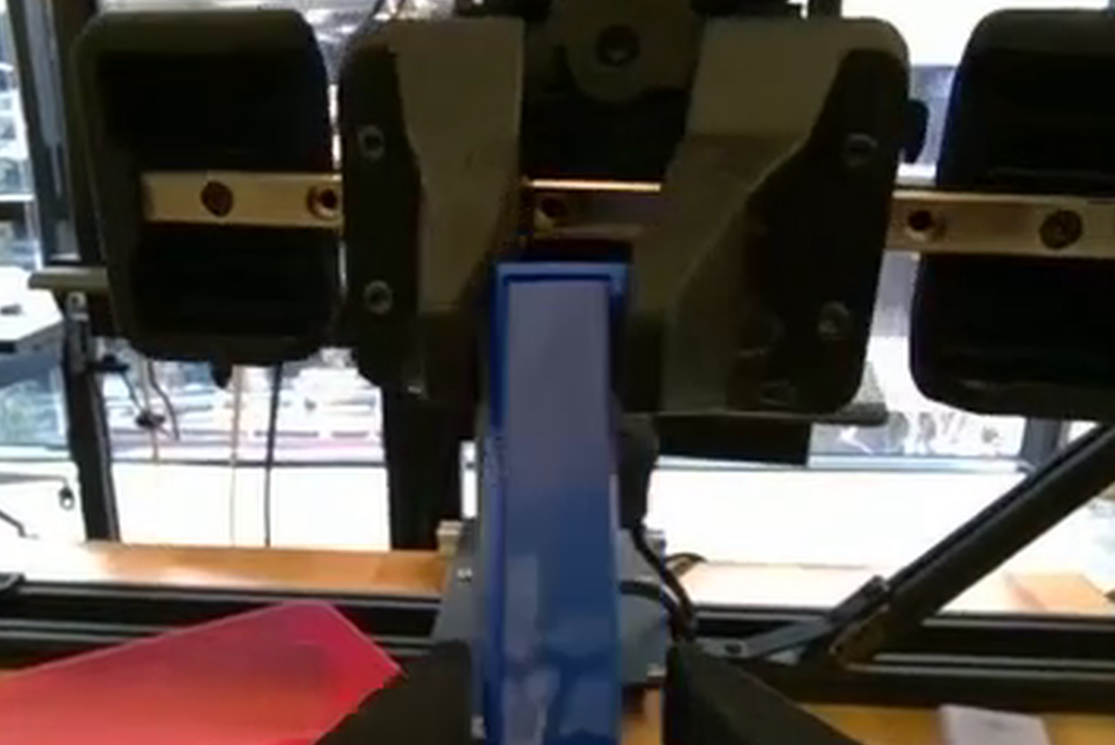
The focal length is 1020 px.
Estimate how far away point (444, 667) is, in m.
0.097
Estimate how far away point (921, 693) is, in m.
0.509
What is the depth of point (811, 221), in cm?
15.1
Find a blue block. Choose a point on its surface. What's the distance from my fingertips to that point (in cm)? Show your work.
Where the fingertips would meet: at (562, 688), depth ≈ 11.0 cm
Blue block: at (544, 642), depth ≈ 9.8 cm
Ahead = object depth - fingertip depth = 9.8 - 11.0 = -1.2 cm
Right of the fingertips ≈ -0.3 cm
Down from the fingertips ≈ -0.6 cm
Straight-line distance = √(ahead² + right² + down²) = √((-1.2)² + (-0.3)² + (-0.6)²) = 1.4 cm
